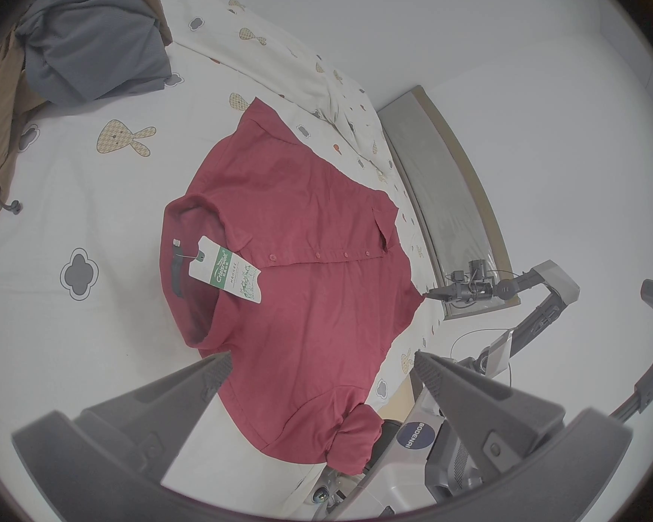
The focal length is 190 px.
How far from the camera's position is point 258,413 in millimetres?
186

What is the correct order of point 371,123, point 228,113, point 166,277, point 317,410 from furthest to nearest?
point 371,123 > point 228,113 > point 317,410 > point 166,277

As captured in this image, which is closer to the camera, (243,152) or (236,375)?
(236,375)

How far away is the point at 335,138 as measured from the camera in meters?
0.592

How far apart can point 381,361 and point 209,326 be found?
349 millimetres

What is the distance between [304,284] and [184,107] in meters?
0.367

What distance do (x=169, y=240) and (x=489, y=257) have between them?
48.65 inches

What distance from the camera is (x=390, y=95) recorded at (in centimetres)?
105.0

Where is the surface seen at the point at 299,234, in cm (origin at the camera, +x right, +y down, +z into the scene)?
(-4.6, -4.5, 32.3)

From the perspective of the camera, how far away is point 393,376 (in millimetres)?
432

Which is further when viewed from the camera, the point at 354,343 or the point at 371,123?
the point at 371,123

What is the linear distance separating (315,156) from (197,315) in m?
0.351

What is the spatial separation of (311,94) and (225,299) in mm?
627

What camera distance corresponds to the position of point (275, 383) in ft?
0.698

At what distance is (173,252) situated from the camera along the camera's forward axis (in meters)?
0.162

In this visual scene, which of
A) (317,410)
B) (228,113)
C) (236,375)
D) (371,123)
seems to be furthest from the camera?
(371,123)

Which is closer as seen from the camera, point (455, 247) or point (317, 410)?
point (317, 410)

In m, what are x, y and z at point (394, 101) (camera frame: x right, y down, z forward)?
(0.490, -1.136, 1.098)

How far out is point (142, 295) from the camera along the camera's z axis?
147 mm

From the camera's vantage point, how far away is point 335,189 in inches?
17.83

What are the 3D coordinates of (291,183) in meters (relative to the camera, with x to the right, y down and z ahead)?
(-0.062, -0.138, 0.326)

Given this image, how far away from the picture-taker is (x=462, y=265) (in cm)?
94.0

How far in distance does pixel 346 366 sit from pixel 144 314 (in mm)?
308
